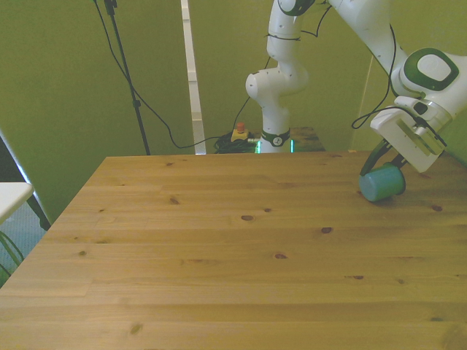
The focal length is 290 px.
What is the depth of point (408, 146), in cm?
69.6
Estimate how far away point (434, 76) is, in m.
0.639
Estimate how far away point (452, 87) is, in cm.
64.1
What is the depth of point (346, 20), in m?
0.749
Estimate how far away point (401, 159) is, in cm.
71.9
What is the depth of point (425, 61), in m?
0.648
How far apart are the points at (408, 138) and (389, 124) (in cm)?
6.7
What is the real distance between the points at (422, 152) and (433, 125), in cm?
7.7
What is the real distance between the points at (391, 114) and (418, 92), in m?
0.121
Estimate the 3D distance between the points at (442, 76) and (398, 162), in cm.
21.1
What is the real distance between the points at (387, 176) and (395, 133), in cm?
11.6
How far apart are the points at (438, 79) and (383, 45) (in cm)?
20.2
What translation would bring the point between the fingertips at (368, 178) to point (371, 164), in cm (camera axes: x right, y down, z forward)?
-0.5, -3.5, -2.7
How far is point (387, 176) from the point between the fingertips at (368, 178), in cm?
4.7
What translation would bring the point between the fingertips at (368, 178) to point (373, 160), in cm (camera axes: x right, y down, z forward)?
-0.2, -4.5, -3.1
